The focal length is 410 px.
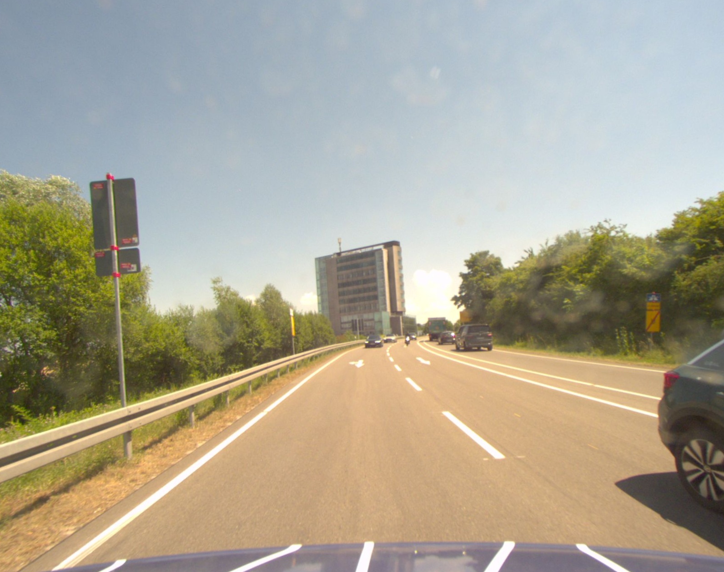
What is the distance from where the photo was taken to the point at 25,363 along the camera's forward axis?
16.2 metres

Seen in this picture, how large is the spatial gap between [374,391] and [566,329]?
22370 millimetres

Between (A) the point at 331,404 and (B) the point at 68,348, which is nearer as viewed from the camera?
(A) the point at 331,404

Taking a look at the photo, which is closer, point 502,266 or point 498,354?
point 498,354

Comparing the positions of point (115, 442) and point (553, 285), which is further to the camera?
point (553, 285)

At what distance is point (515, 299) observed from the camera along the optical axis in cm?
4060

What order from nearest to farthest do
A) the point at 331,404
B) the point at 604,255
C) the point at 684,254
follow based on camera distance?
the point at 331,404
the point at 684,254
the point at 604,255

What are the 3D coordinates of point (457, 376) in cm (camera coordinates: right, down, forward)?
(336, 320, 1415)

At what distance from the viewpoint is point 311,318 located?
6778cm

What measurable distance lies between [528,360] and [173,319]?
76.9 feet

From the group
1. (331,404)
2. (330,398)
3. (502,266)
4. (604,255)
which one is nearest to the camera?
(331,404)

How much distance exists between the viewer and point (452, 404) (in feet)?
29.5

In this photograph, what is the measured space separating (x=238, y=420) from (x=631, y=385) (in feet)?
22.8

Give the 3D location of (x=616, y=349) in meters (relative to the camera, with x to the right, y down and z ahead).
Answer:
(2.90, 0.74, 4.58)

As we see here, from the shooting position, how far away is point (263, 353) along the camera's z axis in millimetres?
46998

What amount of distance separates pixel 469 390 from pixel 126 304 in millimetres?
14281

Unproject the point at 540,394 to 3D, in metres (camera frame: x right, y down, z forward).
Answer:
(4.34, 2.66, 9.75)

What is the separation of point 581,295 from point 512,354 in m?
6.86

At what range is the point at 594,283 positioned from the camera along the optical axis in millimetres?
23382

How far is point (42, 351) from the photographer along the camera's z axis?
1671 cm

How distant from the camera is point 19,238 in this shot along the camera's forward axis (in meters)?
16.2

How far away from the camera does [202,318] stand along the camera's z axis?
31094 millimetres

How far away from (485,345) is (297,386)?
659 inches
